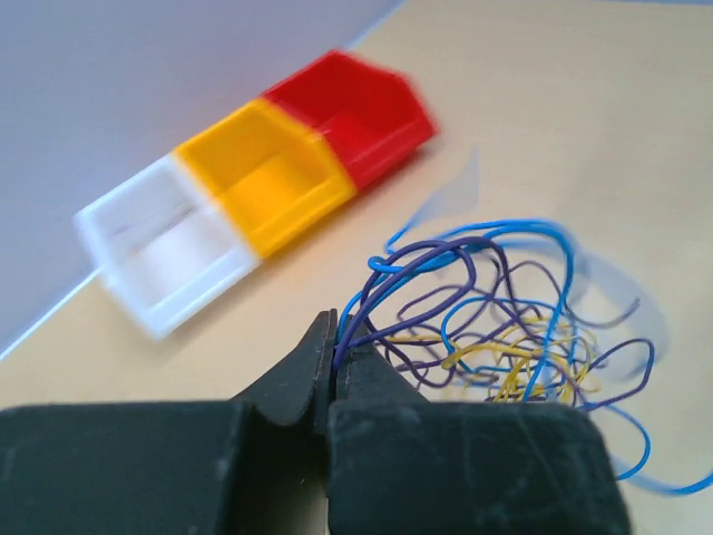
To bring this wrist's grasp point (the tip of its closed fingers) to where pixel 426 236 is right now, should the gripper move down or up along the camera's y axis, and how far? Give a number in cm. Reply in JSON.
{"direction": "up", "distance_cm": 5.2}

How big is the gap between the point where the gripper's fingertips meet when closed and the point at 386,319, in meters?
0.236

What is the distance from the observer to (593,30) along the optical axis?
0.562m

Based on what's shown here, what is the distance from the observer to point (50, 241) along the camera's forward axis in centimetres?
48.0

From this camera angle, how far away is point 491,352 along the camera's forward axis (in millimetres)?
345

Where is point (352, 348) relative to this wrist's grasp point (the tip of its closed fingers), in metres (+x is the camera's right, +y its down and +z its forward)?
(0.004, 0.002, -0.042)

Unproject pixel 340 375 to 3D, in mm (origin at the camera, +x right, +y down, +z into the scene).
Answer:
(-4, 21, 90)

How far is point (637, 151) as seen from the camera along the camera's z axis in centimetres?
42.7

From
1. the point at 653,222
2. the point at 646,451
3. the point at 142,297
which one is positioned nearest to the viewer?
the point at 646,451

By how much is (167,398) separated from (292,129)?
1.013 feet

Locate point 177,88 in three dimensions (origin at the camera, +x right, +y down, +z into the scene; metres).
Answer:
(-0.215, -0.219, 0.512)

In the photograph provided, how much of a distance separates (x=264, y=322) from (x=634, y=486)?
1.032ft

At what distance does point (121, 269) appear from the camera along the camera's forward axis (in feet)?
1.431

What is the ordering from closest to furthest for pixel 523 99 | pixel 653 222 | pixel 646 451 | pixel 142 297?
pixel 646 451, pixel 653 222, pixel 142 297, pixel 523 99

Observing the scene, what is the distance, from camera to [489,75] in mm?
560

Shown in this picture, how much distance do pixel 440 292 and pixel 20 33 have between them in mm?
443

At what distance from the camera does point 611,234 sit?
0.380 metres

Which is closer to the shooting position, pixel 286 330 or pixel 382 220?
pixel 286 330

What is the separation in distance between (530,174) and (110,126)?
455 mm

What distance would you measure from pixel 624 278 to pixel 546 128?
0.673 feet

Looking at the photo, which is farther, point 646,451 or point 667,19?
point 667,19

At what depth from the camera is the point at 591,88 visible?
49.8cm

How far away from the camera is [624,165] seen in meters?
0.421

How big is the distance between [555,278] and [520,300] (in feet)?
0.121

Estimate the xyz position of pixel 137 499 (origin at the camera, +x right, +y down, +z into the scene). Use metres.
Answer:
(-0.015, 0.015, 0.029)

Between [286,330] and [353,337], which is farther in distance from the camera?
[286,330]

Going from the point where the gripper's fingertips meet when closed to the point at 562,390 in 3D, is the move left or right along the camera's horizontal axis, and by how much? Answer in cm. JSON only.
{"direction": "right", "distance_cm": 15.2}
